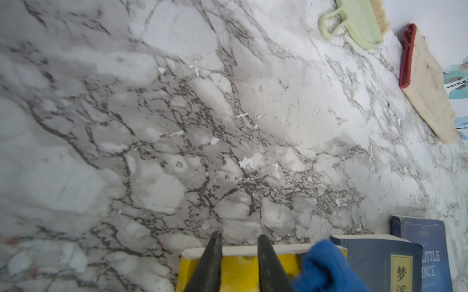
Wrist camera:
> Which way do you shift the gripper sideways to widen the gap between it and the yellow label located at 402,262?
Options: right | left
left
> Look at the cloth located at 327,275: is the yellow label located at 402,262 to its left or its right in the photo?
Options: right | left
right
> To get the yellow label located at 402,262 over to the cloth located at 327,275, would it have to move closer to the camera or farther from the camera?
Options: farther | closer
closer
